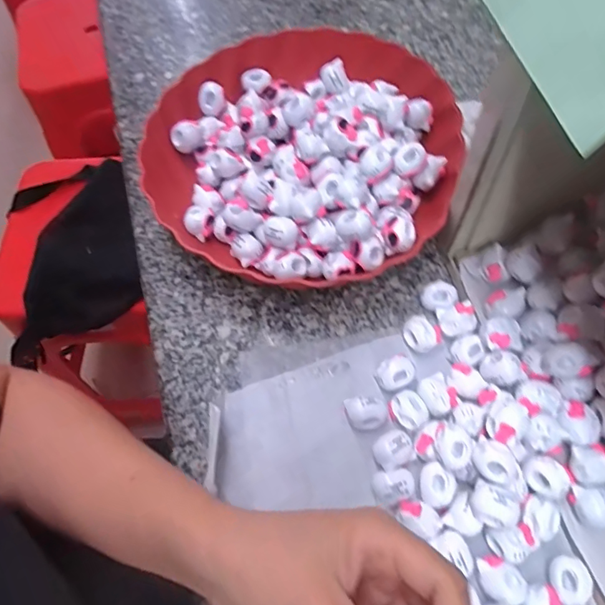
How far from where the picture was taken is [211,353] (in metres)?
0.35

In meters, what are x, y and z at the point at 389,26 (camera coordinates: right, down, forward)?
(0.093, -0.294, 0.525)

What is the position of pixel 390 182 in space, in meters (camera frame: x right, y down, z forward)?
(0.065, -0.088, 0.358)

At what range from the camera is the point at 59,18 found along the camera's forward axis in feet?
3.37

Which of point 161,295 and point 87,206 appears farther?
point 87,206

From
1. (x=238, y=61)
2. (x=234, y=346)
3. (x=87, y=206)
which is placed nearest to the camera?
(x=234, y=346)

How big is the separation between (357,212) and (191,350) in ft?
0.50

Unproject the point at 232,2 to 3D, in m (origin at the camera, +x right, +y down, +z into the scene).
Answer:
(-0.078, -0.335, 0.555)

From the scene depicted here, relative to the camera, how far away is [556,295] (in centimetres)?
30.1

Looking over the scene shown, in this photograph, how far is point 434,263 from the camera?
37.3 centimetres

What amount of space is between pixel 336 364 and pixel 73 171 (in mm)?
693

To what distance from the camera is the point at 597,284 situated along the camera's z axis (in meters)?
0.28

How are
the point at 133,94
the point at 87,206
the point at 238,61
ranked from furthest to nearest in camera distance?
the point at 87,206
the point at 133,94
the point at 238,61

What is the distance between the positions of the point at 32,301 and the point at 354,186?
514 millimetres

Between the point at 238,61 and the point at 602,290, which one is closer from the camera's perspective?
the point at 602,290

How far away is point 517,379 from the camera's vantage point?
294 mm

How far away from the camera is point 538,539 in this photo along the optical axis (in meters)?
0.26

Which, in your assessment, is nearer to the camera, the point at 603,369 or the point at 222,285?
the point at 603,369

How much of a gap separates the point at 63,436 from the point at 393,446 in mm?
191

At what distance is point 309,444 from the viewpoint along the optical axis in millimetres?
315

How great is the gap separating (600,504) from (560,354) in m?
0.08

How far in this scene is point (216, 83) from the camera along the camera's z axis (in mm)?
424

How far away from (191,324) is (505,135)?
0.792ft
